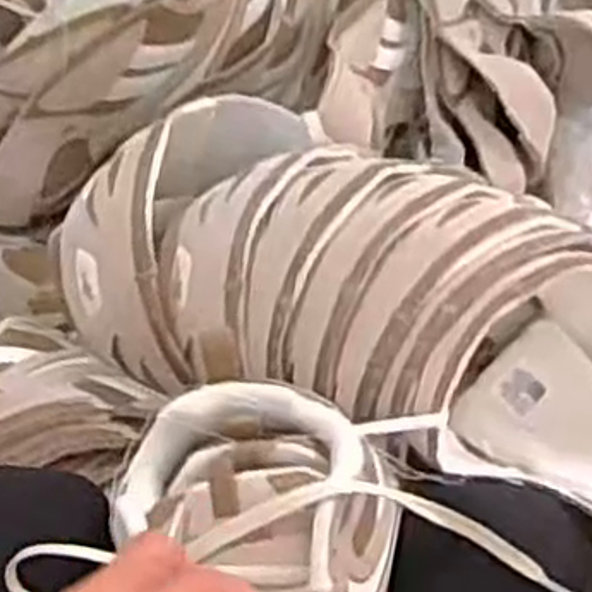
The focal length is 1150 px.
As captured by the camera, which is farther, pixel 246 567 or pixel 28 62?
pixel 28 62

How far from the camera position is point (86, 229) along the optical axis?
658mm

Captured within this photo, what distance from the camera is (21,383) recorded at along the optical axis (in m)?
0.614

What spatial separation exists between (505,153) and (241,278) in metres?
0.272

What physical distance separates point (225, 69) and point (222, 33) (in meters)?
0.026

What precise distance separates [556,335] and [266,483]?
224 millimetres

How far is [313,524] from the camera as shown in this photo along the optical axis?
462mm

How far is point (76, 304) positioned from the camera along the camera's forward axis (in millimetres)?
664

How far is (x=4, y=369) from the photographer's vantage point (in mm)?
634

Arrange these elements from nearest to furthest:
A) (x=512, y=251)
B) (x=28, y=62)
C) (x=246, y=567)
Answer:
(x=246, y=567)
(x=512, y=251)
(x=28, y=62)

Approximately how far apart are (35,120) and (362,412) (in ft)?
1.113

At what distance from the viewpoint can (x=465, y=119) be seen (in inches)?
31.70

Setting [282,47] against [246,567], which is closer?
[246,567]

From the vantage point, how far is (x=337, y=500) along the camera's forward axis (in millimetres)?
464

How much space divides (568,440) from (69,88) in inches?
15.76

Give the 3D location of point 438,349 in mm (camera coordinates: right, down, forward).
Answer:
(67, 26, 554)

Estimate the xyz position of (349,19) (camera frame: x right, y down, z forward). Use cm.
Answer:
(3.4, -18.4, 80.1)

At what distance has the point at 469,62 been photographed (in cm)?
81.0

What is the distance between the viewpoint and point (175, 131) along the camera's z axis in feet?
2.250

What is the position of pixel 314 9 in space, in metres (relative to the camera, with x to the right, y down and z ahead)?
(0.012, -0.197, 0.825)

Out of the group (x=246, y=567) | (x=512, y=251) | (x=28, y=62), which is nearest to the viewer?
(x=246, y=567)

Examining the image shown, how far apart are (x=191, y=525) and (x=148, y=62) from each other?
393 millimetres

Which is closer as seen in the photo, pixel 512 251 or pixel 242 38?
pixel 512 251
